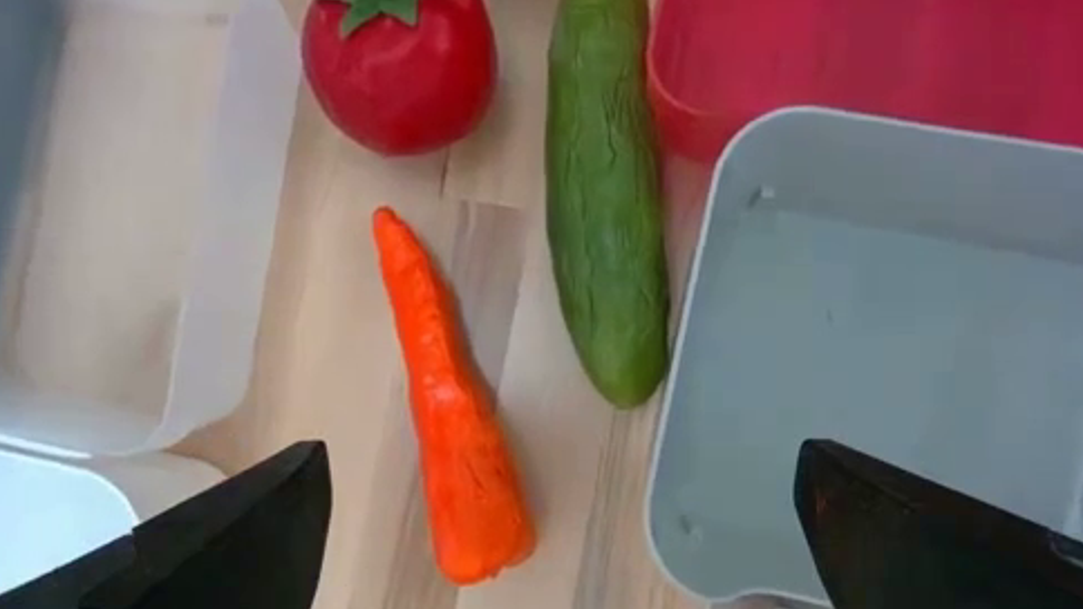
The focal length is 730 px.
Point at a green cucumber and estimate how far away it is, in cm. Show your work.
Position in the image: (603, 157)
Edges: (546, 184), (658, 176)
Size in pixels = √((658 − 546)² + (184 − 176)²) = 112 px
Actual size ≈ 3.9 cm
Depth = focal length × actual size / size in pixels = 730 × 3.9 / 112 = 25.4 cm
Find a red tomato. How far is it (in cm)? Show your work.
Position in the image: (403, 77)
Edges: (312, 85), (495, 52)
Size in pixels = √((495 − 312)² + (85 − 52)²) = 186 px
Actual size ≈ 6.4 cm
Depth = focal length × actual size / size in pixels = 730 × 6.4 / 186 = 25.1 cm
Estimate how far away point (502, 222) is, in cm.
28.9
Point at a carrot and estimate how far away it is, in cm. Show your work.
Position in the image: (482, 527)
Edges: (405, 225), (493, 575)
Size in pixels = √((493 − 405)² + (575 − 225)²) = 361 px
Actual size ≈ 13.3 cm
Depth = focal length × actual size / size in pixels = 730 × 13.3 / 361 = 26.9 cm
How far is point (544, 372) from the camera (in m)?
0.284
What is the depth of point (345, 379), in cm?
29.4
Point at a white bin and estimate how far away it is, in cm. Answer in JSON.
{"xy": [945, 301], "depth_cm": 26.3}
